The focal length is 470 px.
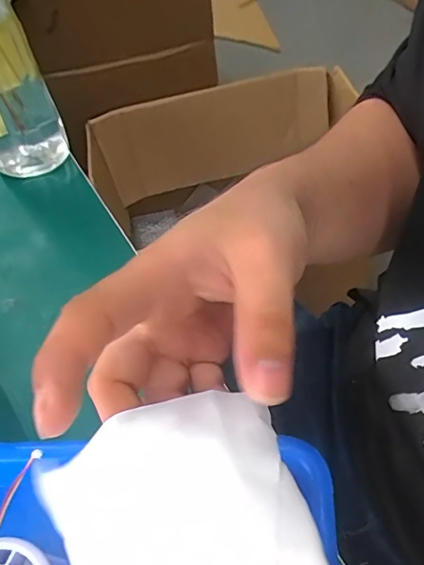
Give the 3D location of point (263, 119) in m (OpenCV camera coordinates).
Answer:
(0.116, -0.331, 1.095)

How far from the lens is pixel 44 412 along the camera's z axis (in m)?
0.148

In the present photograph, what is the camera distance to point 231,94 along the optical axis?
3.382 feet

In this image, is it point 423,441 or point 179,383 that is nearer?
point 179,383

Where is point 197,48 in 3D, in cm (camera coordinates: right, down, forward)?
(-2.1, -48.7, 116.4)

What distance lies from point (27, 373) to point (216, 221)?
202 mm

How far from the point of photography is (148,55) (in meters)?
1.122

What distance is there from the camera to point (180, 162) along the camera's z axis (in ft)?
3.538

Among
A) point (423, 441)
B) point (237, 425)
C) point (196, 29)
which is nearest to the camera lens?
point (237, 425)

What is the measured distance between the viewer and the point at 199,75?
1.230 metres

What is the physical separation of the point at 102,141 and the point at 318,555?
3.230 feet

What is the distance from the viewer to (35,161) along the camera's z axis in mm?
458

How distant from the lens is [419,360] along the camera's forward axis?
308mm

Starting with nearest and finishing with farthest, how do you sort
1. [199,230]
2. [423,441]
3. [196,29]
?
[199,230], [423,441], [196,29]

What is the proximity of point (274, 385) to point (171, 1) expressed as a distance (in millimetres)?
1019

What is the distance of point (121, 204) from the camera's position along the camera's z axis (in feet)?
3.588

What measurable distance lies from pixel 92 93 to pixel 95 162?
20.4 cm

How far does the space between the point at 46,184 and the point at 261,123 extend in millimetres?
734

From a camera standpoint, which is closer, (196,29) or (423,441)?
(423,441)

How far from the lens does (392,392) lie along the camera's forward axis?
1.020ft

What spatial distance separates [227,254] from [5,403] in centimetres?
21.7

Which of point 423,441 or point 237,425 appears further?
point 423,441

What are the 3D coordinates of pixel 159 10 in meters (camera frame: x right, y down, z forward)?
(-0.088, -0.488, 1.026)
